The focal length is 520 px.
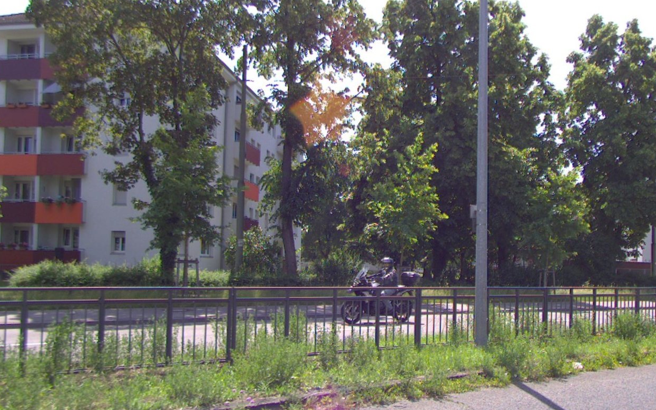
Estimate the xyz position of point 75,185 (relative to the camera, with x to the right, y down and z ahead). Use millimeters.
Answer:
(-14777, -1051, 31125)

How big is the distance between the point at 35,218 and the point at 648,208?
35.3 meters

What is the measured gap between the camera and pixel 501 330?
784 centimetres

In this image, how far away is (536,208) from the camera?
2431cm

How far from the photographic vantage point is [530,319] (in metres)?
9.35

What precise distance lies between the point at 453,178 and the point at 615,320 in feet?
53.2

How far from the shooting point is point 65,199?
29790 mm

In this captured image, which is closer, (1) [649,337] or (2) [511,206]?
(1) [649,337]

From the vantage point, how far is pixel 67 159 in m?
30.1

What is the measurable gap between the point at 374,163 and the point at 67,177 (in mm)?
18496

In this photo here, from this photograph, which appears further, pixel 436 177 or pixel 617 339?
pixel 436 177

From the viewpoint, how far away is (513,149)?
1200 inches

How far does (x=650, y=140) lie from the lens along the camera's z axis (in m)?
31.6

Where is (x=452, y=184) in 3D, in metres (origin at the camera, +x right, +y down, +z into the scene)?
(6.32, -0.99, 26.08)

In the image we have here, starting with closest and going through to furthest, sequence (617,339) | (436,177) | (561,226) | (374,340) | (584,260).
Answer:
(374,340)
(617,339)
(561,226)
(436,177)
(584,260)

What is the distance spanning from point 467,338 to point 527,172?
25.1m

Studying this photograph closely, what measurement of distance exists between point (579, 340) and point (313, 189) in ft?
53.3

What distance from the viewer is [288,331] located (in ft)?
24.6

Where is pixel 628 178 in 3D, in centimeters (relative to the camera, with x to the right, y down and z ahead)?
(1819, -151, 3098)

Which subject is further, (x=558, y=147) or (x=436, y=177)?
(x=558, y=147)

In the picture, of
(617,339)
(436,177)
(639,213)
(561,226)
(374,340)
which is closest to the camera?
(374,340)

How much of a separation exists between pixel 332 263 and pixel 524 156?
14024 mm

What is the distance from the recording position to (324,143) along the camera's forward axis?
22.8m
